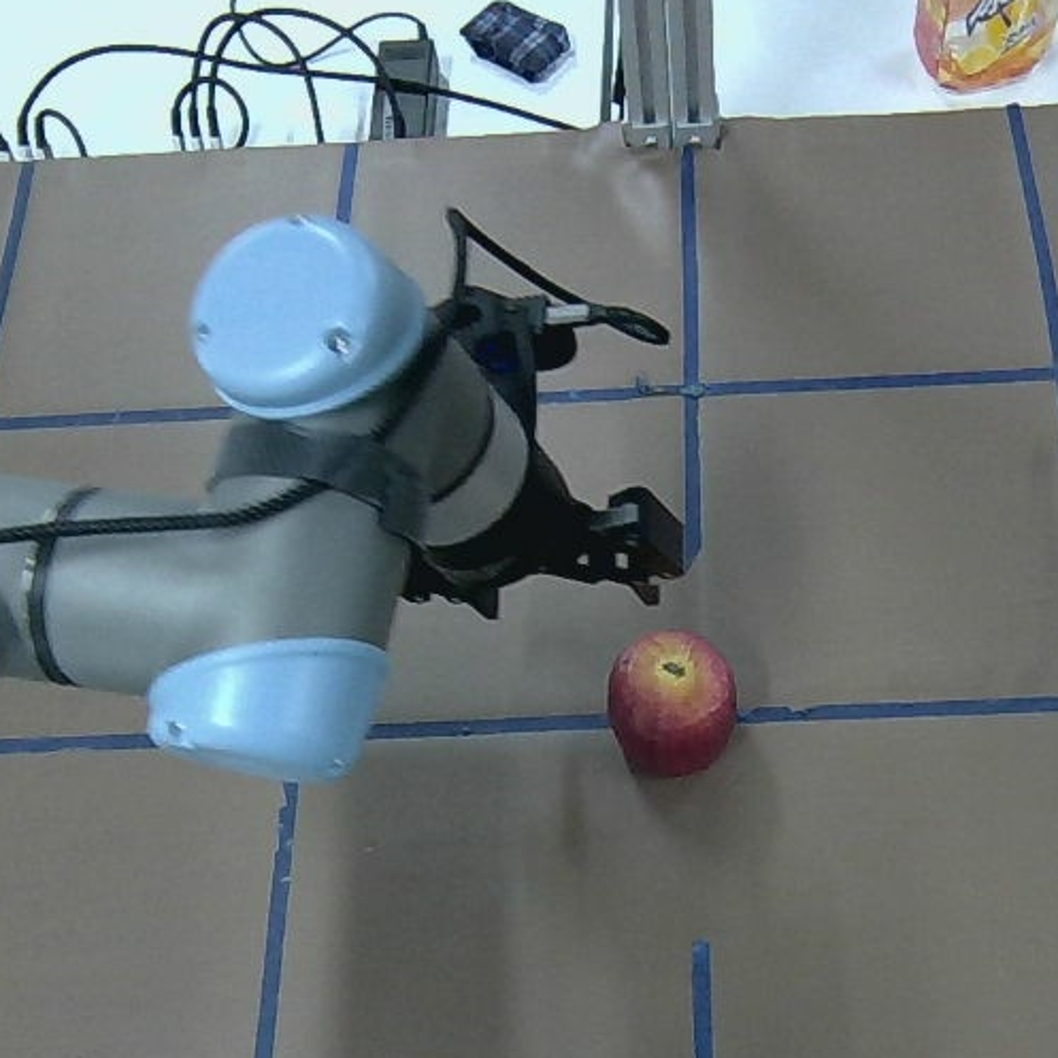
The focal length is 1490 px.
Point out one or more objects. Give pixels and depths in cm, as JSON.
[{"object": "aluminium frame post", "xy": [658, 77], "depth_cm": 100.8}, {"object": "dark blue small pouch", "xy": [520, 43], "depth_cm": 120.3}, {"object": "yellow juice bottle", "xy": [971, 35], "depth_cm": 113.6}]
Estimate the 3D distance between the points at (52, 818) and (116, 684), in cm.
38.3
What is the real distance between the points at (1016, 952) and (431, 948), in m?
0.324
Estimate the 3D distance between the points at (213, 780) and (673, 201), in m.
0.512
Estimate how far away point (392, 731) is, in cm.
89.3
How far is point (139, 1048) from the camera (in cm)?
82.4
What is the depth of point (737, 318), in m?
1.002
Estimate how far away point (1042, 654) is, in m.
0.889
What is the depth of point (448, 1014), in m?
0.821
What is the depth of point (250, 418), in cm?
52.4
